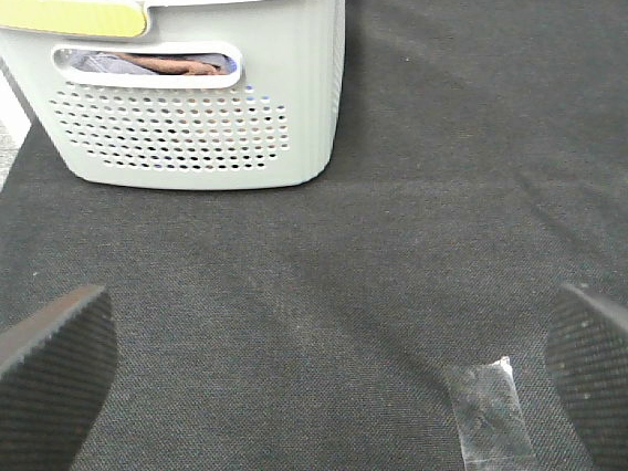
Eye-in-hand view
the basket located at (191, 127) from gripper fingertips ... 30.6 centimetres
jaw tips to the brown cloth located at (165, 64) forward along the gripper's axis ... 30.5 centimetres
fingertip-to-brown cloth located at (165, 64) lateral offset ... 11.9 centimetres left
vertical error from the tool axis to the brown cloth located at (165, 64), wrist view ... 1.0 centimetres up
